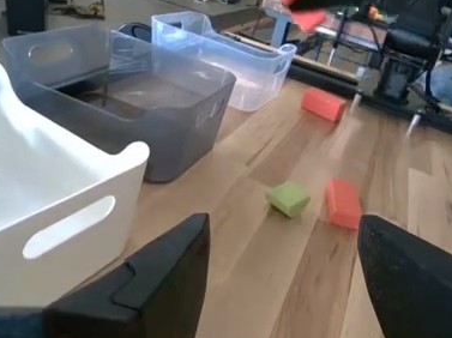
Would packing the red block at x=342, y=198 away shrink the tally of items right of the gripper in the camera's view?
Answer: yes
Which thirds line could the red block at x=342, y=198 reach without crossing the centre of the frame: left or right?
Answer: right
